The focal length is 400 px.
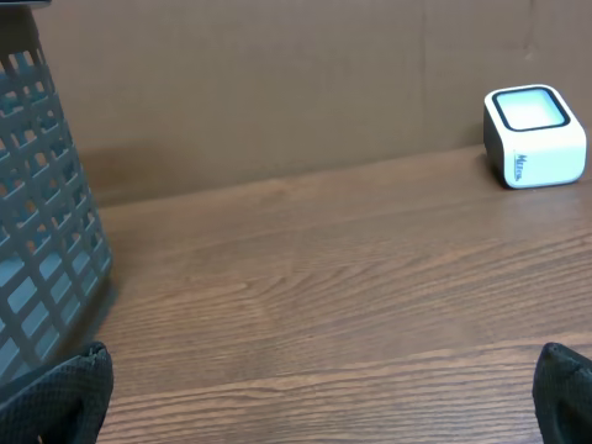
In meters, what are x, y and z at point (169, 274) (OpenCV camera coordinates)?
(-0.139, 0.058, 0.450)

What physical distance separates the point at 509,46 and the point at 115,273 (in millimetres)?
584

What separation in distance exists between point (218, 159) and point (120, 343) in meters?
0.319

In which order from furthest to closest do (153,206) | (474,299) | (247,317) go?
(153,206)
(247,317)
(474,299)

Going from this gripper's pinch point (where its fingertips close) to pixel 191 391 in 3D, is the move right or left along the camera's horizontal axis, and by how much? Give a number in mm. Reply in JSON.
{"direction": "left", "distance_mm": 83}

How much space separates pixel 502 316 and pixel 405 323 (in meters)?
0.076

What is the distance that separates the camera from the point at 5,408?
67 millimetres

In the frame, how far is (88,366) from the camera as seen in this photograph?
8.7 centimetres

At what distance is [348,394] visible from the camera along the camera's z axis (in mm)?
274

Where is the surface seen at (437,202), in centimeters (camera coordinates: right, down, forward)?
(16.9, -2.3, 47.0)

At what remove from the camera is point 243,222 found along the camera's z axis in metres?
0.521

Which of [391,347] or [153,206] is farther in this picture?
[153,206]

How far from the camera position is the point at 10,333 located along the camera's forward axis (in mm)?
272

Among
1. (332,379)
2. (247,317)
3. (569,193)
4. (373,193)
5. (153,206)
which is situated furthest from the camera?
(153,206)

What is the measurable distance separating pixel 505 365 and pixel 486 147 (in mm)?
344

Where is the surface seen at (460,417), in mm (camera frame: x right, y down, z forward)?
(103, 122, 243)

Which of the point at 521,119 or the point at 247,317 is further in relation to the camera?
the point at 521,119

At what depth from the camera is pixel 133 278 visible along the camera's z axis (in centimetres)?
45.8

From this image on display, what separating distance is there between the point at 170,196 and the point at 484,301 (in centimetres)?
48.6

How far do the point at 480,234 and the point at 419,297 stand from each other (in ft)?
0.374

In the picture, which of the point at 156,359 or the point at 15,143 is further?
the point at 156,359

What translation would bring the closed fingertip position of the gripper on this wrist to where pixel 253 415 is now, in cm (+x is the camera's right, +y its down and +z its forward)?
(-3.3, 9.9, 18.1)

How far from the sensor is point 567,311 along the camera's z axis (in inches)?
11.62

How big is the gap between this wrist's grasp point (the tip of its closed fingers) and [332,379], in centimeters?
21.0

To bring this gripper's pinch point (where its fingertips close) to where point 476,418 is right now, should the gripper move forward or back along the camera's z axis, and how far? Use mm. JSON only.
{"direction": "forward", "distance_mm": 145}

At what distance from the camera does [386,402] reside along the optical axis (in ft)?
0.862

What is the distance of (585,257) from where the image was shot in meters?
0.341
